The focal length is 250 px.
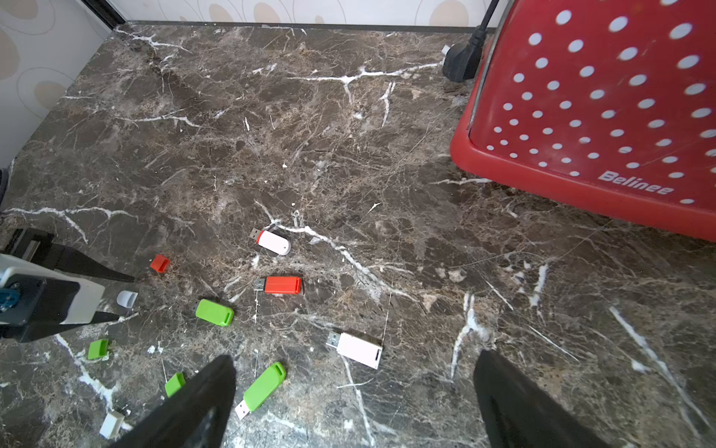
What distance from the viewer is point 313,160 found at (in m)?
0.328

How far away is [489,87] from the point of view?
0.624 ft

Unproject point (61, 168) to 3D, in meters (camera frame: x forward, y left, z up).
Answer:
(0.433, 0.513, 0.087)

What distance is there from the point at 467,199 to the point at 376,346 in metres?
0.167

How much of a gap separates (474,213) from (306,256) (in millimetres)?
187

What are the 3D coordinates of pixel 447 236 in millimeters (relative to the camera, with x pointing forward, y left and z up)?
(260, -93, -14)

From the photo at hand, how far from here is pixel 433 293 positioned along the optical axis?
24.5cm

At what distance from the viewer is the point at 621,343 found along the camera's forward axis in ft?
0.666

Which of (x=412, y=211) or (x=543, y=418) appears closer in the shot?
(x=543, y=418)

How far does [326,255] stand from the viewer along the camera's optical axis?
0.280 m

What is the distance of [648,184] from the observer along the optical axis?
0.187 meters

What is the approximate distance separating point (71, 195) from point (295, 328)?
447mm

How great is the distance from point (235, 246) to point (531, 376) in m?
0.324

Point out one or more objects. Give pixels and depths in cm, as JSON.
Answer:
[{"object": "white round drive", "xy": [275, 241], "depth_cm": 29.1}, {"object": "white flat drive", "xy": [358, 350], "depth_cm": 23.5}, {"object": "uncapped red drive", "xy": [282, 284], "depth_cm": 27.1}, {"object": "small white cap", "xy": [110, 424], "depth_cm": 26.1}]

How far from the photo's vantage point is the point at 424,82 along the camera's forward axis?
333mm

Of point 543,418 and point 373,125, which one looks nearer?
point 543,418

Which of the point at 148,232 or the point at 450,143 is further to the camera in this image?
the point at 148,232

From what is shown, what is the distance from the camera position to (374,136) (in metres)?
0.321
